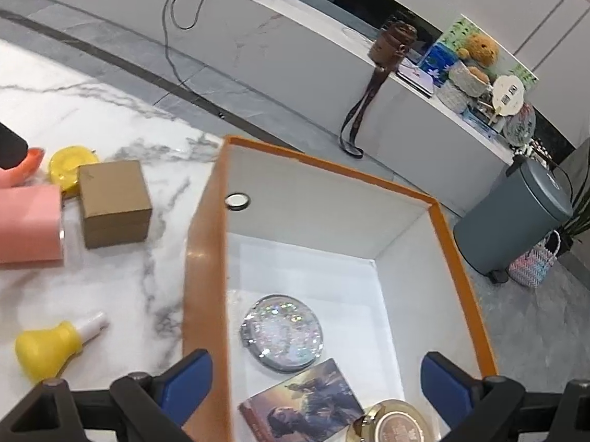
Suppose the robot is aiming for the picture card located at column 305, row 405 but is positioned above the yellow squeeze bottle located at column 55, row 346 by mistake. To fix this, should it move left or right? Answer: Right.
If an outpainting tool extended the scene outward past the glittery round compact, away from the yellow squeeze bottle located at column 55, row 346, which border would grow, right or left? Answer: Right.
